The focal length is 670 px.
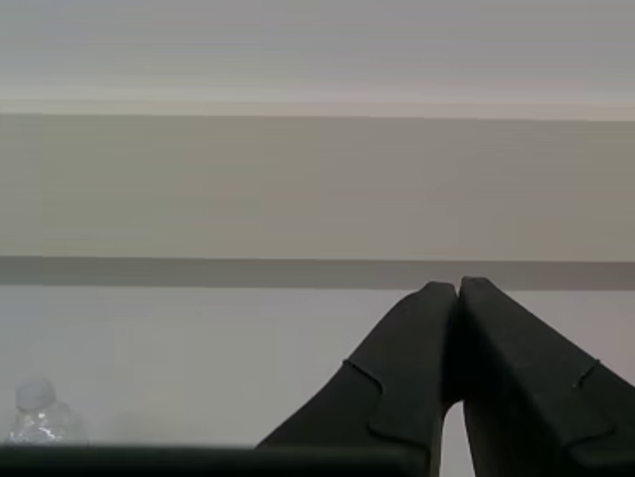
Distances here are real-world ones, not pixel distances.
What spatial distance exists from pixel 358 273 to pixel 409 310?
1.091ft

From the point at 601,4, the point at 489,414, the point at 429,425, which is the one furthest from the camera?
the point at 601,4

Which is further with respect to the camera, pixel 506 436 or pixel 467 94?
pixel 467 94

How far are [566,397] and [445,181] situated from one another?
32.3cm

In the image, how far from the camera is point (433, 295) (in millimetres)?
97

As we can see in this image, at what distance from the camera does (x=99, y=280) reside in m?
0.431

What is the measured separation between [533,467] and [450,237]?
33.2 cm

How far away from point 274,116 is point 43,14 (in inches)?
5.60

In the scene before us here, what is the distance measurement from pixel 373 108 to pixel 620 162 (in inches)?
5.72

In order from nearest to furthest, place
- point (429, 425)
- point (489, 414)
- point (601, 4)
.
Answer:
point (429, 425) → point (489, 414) → point (601, 4)

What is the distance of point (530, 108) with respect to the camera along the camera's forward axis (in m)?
0.372

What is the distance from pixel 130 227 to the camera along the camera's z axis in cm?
40.5

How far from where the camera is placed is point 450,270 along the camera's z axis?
0.416 m

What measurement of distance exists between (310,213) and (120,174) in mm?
111

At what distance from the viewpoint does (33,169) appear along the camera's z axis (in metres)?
0.397

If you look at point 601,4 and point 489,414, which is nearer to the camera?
point 489,414

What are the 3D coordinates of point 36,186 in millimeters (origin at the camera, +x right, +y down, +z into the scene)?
(-161, -31, 400)

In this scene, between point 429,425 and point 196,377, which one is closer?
point 429,425

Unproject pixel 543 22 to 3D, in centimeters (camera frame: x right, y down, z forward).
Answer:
(12.7, -12.1, 35.7)

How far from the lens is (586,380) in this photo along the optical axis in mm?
67

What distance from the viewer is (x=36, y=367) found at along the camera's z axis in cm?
46.4

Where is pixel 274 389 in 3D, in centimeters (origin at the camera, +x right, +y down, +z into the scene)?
(-2.7, 10.0, 45.7)

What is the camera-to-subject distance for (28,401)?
1.561 feet
